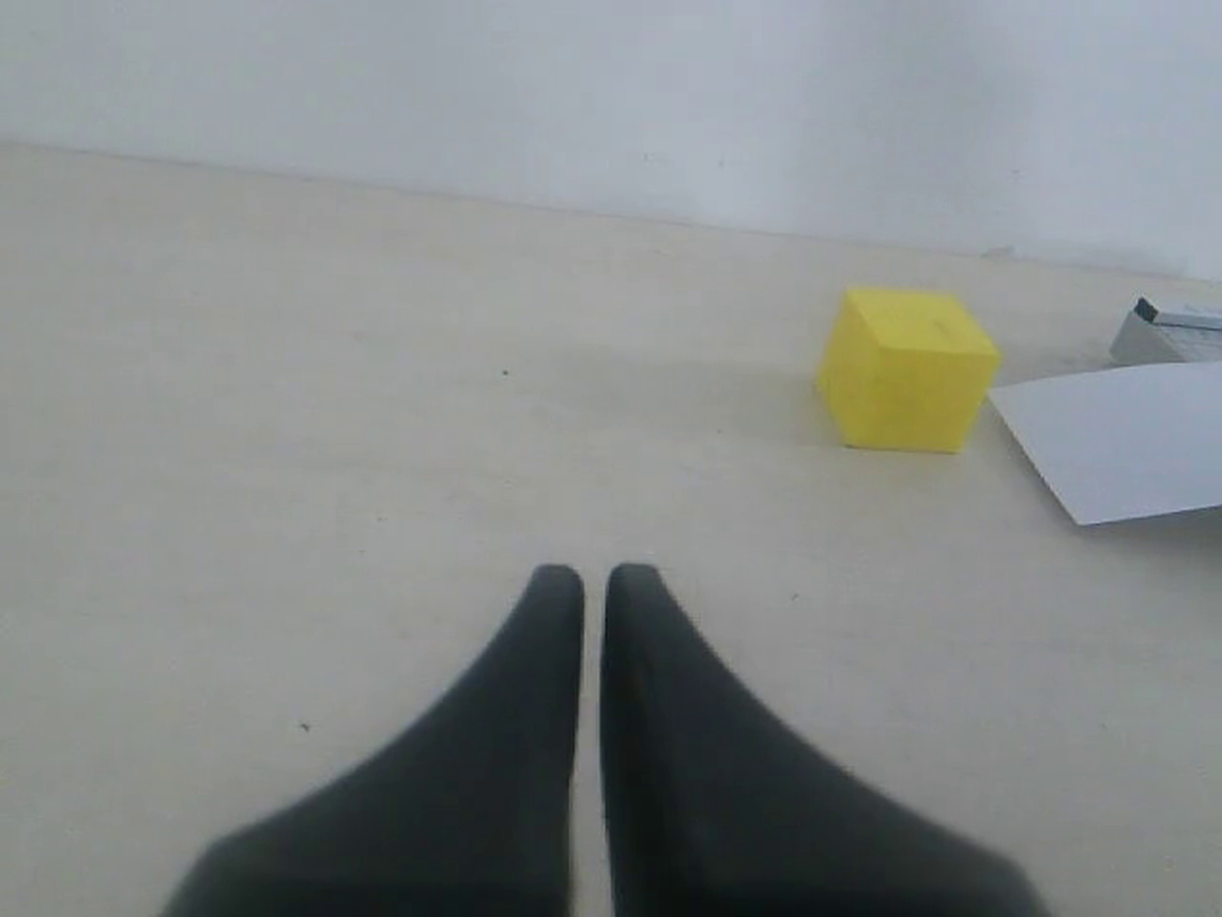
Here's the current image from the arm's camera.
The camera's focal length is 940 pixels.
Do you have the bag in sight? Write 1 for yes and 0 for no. 0
